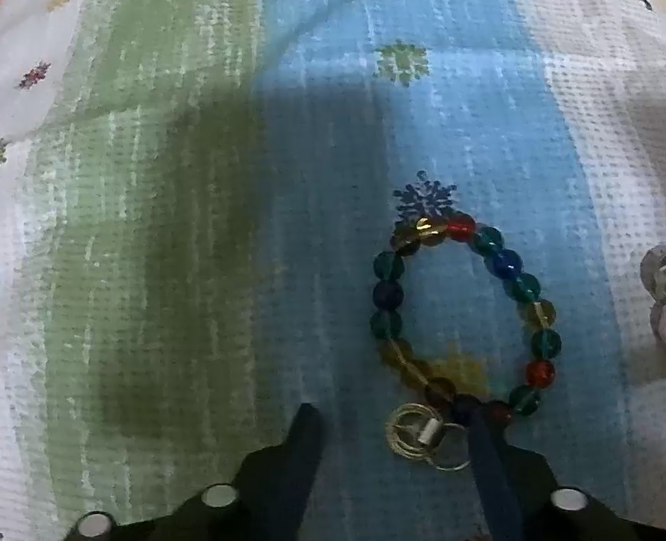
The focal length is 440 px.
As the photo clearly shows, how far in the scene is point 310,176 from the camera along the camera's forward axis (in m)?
0.14

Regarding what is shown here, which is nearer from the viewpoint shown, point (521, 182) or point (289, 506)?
point (289, 506)

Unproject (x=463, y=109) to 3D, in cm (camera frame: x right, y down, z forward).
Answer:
(4.5, -5.9, 14.6)

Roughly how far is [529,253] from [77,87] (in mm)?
205

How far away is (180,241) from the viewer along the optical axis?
0.14 meters

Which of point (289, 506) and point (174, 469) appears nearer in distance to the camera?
point (289, 506)

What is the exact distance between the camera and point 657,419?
10.9cm

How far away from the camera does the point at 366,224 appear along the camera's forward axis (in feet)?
0.45

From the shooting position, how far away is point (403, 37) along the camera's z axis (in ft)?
0.51

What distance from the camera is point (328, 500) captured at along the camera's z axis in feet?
0.37

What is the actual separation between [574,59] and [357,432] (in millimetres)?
169

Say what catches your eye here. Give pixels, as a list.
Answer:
- coloured bead bracelet (461, 314)

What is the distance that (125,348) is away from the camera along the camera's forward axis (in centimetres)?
13.0

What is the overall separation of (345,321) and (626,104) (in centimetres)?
14.4

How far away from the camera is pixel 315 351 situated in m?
0.13

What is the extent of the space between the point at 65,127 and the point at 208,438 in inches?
5.69

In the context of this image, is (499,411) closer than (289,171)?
Yes

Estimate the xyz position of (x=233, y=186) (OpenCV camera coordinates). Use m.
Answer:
(-0.034, -0.029, 0.144)
